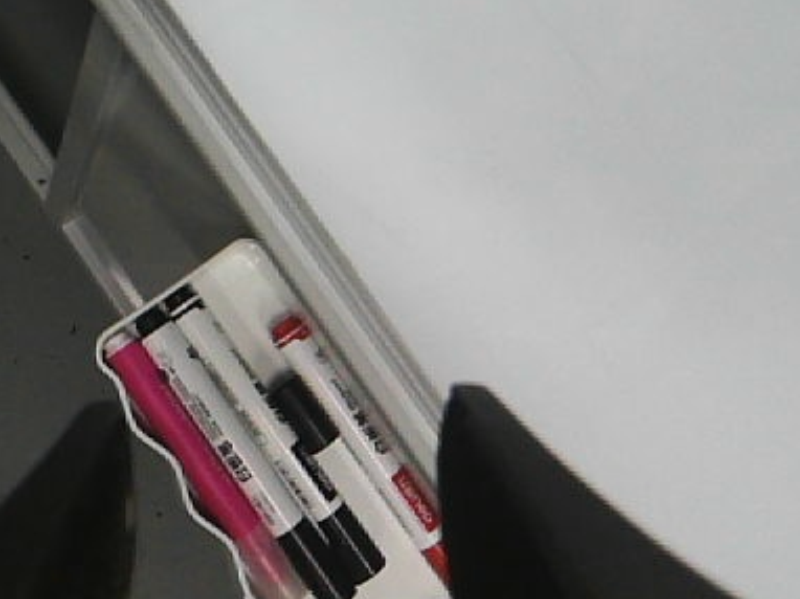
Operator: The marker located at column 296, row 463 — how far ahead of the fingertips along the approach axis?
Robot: Approximately 10 inches.
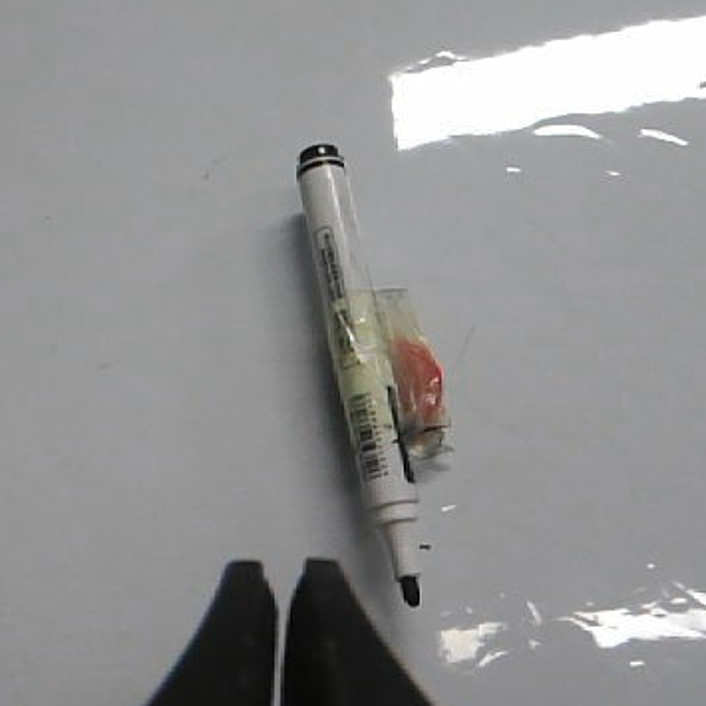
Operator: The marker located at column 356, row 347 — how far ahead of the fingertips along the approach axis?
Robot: Approximately 6 inches.
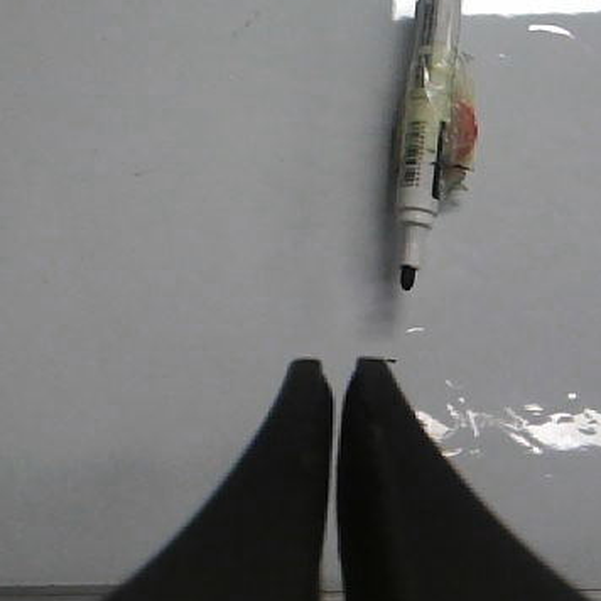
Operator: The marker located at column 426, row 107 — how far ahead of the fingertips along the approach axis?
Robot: Approximately 7 inches.
